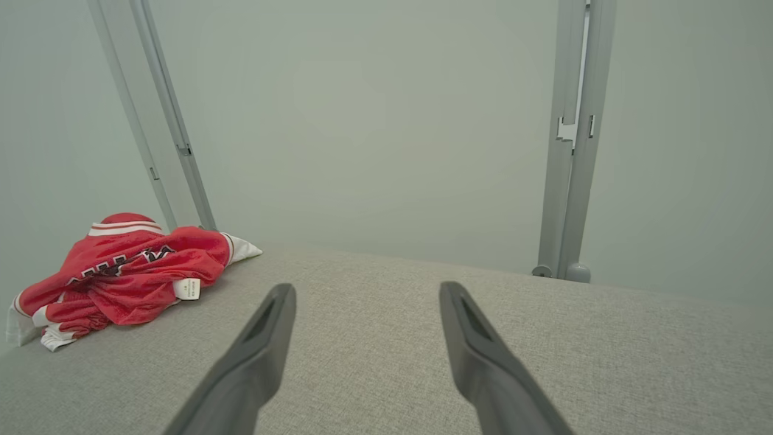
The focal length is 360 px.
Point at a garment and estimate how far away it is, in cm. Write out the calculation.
Location: (126, 276)
Edges: (7, 327), (209, 230)
Apparent size = √((209 − 7)² + (327 − 230)²) = 224 px
Real size ≈ 27.7 cm
Depth = focal length × real size / apparent size = 360 × 27.7 / 224 = 44.5 cm
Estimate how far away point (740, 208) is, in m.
0.51
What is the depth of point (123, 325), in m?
0.43
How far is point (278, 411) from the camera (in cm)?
27.6
